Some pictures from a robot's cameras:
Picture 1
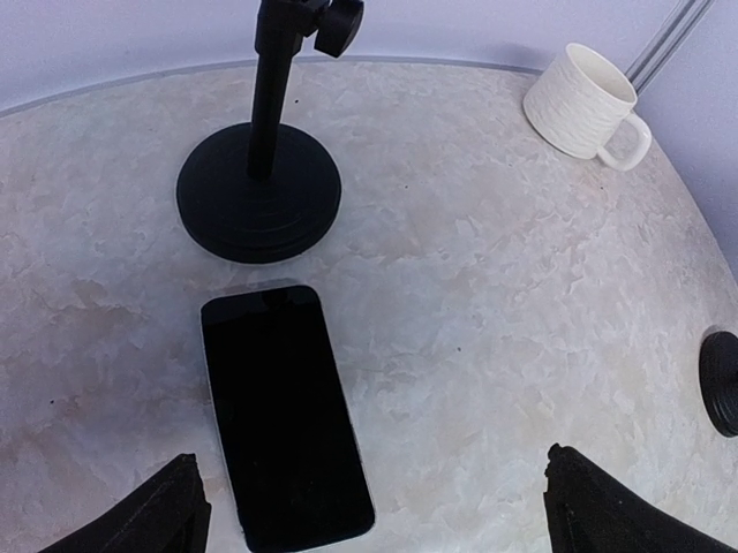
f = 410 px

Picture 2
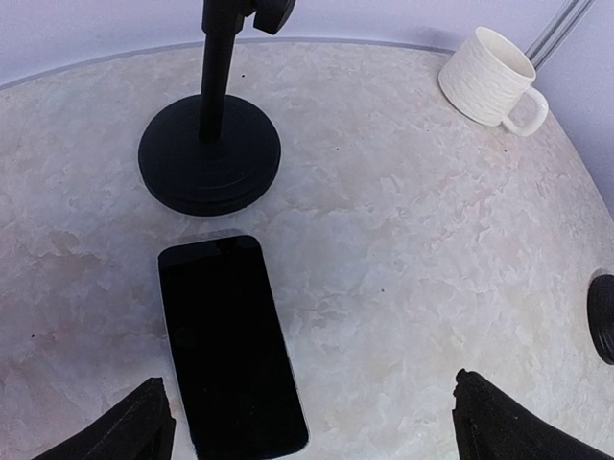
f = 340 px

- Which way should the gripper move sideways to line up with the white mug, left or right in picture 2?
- right
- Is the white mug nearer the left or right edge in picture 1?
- right
